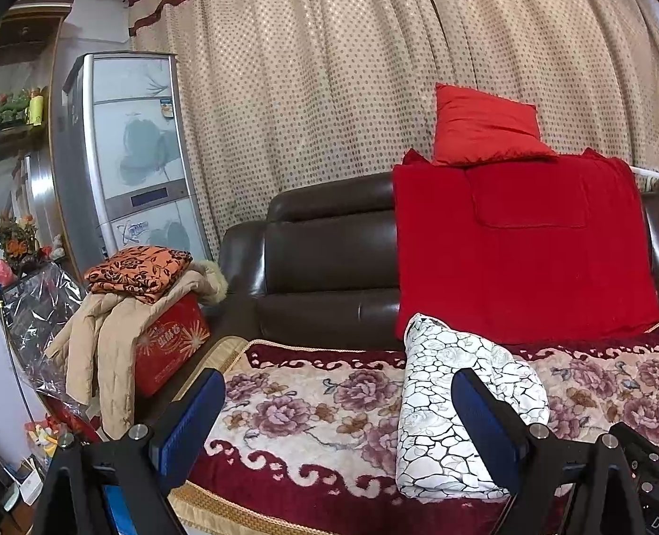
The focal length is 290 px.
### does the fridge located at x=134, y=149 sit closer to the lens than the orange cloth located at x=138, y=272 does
no

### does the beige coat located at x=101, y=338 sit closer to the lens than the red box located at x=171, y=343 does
yes

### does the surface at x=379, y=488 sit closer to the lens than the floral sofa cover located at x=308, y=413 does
yes

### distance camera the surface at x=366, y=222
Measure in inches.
36.0 inches

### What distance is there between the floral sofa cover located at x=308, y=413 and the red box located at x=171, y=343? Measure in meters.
0.428 meters

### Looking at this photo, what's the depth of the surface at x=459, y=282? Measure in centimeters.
74.2 centimeters

